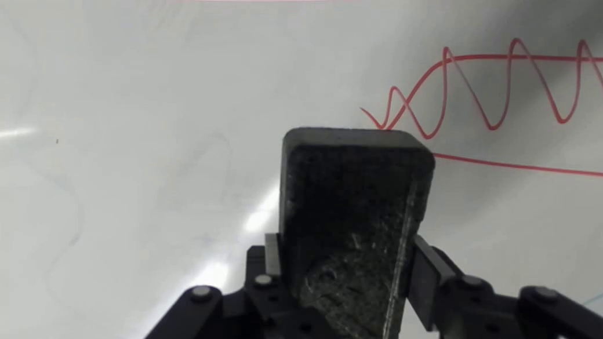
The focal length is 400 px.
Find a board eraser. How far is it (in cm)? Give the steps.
Position in the image: (358, 172)
Edges: (279, 222), (412, 243)
Span in the image = sqrt((412 - 279)^2 + (243 - 222)^2) = 135 px
Physical span: about 4.9 cm
Depth = focal length * physical span / span in the image = 400 * 4.9 / 135 = 14.5 cm
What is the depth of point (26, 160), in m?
0.308
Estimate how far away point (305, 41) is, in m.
0.234
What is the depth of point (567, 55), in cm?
20.5
